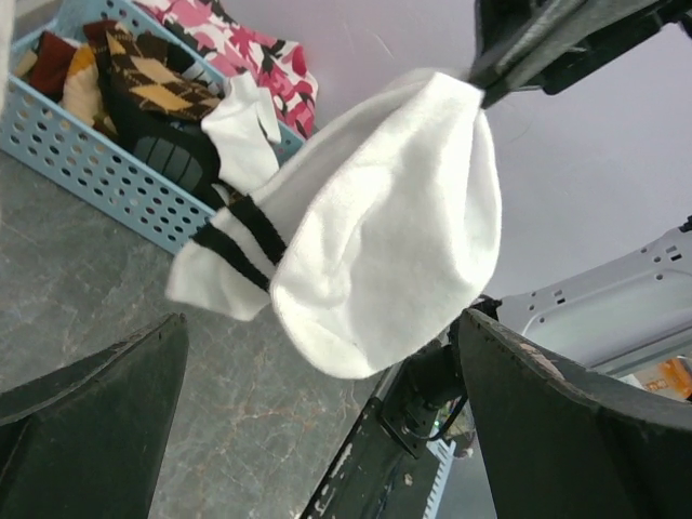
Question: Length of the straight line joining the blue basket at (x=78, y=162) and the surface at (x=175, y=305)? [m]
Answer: About 0.147 meters.

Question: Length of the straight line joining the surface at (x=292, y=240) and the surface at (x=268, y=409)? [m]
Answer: About 0.318 meters.

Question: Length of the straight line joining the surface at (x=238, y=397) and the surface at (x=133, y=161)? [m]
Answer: About 0.222 meters.

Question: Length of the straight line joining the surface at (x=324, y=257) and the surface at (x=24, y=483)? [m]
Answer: About 0.109 meters.

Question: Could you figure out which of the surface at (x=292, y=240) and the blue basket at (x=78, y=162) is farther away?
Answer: The blue basket at (x=78, y=162) is the more distant one.

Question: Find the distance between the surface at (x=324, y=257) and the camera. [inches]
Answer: Close to 6.4 inches.

